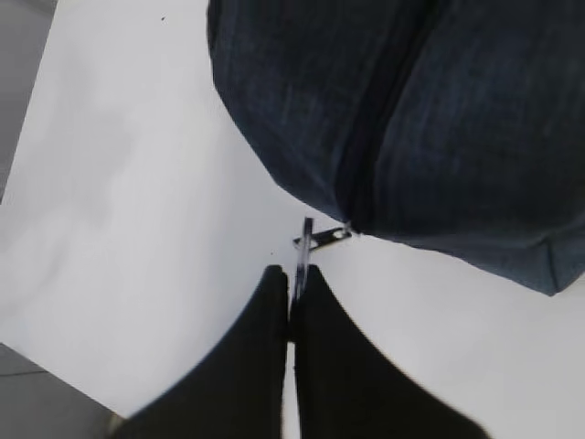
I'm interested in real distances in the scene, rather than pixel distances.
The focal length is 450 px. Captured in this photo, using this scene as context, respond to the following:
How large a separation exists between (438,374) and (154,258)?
26.2 centimetres

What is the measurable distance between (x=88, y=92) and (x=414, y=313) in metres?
0.452

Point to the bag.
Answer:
[402,118]

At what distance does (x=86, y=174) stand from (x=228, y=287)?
0.816 ft

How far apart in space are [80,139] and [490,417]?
1.589 ft

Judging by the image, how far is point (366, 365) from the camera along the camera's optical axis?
0.074m

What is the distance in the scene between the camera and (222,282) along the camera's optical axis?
359 millimetres

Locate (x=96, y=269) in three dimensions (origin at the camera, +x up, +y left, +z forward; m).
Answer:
(-0.067, 0.199, 0.454)

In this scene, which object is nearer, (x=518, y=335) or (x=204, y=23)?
(x=518, y=335)

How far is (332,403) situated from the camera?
0.063 metres

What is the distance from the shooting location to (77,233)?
0.485 metres

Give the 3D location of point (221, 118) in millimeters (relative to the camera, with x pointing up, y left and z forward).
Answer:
(74, 64, 396)

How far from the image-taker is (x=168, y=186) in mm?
417

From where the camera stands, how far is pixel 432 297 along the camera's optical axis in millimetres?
270

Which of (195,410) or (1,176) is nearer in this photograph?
(195,410)

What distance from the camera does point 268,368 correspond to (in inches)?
2.87

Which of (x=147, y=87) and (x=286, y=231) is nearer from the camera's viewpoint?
(x=286, y=231)

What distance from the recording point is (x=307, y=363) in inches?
3.08
